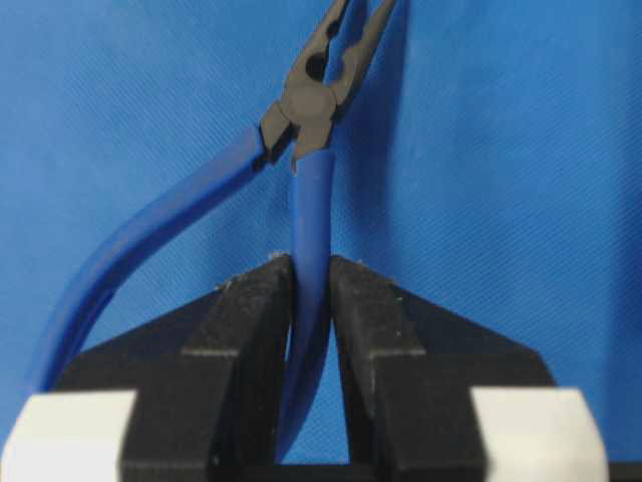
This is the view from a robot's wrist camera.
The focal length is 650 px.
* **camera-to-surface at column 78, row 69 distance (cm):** 19.2
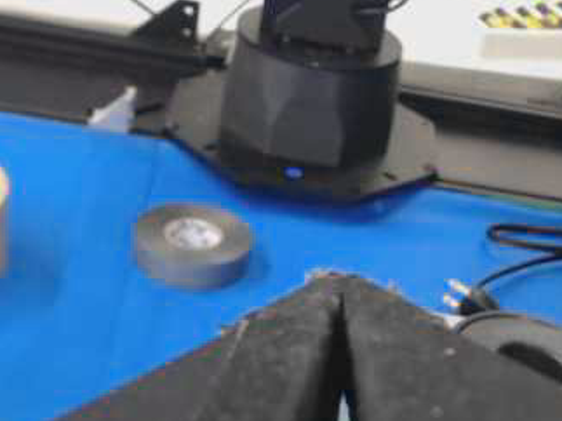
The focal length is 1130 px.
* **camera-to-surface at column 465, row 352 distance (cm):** 11.4
